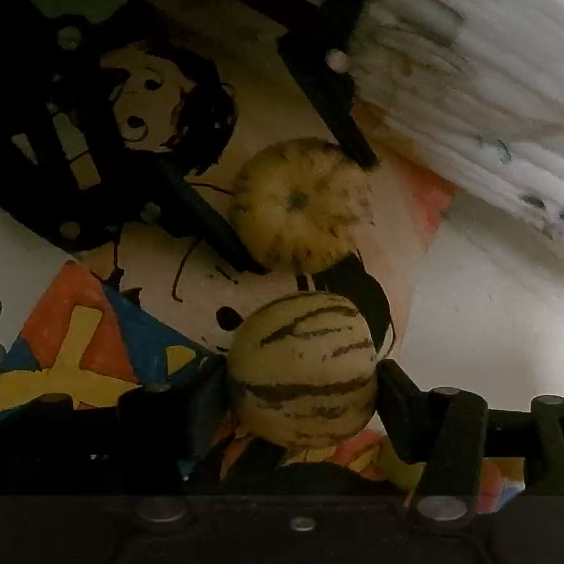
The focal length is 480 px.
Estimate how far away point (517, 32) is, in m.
0.14
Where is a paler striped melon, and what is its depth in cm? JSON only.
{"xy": [302, 356], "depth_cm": 13.7}
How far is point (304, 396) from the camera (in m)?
0.13
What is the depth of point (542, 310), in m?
0.26
